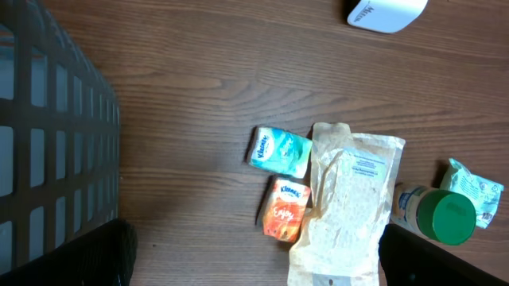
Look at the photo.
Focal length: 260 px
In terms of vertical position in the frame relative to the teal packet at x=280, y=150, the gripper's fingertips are further down.
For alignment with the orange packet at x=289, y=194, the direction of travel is right.
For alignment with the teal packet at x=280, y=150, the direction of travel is right.
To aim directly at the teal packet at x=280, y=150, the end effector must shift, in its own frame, down.
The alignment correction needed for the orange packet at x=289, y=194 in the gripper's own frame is 4.4 centimeters to the right and 13.4 centimeters down.
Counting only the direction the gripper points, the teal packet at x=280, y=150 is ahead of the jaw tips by 22.2 centimeters.
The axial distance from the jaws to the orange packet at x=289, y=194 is 20.2 centimeters.
